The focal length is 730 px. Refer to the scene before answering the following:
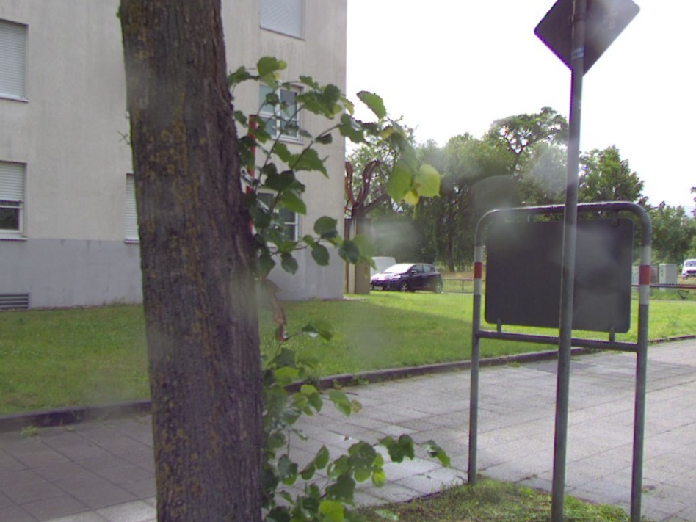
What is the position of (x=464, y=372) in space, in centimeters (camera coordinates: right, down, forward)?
(138, 130, 892)

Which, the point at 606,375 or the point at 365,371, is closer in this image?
the point at 365,371

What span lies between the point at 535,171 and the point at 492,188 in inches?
172

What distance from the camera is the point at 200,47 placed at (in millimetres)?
2321

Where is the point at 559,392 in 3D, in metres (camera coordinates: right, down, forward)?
(2.25, 1.36, 8.05)

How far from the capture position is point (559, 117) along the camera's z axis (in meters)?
60.5

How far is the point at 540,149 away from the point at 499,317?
52.1 meters

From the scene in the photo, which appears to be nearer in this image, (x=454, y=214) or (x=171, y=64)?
(x=171, y=64)

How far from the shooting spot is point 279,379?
7.27 meters

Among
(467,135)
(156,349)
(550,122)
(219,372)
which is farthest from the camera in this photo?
(467,135)

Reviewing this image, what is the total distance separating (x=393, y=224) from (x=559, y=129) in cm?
1520

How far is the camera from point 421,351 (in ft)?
31.5

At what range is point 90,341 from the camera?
9.43m

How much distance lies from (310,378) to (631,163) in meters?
63.4

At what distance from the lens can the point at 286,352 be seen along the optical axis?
901 centimetres

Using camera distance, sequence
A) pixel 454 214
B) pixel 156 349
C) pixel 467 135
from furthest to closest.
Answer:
1. pixel 467 135
2. pixel 454 214
3. pixel 156 349

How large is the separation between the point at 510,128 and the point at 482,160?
33.8 feet

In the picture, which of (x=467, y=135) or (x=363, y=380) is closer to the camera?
(x=363, y=380)

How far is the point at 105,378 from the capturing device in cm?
702

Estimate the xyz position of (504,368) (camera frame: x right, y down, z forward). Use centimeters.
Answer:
(198, 132, 951)

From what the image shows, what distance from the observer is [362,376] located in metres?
8.00

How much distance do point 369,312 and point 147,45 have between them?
41.0 ft

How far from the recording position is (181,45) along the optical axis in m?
2.31
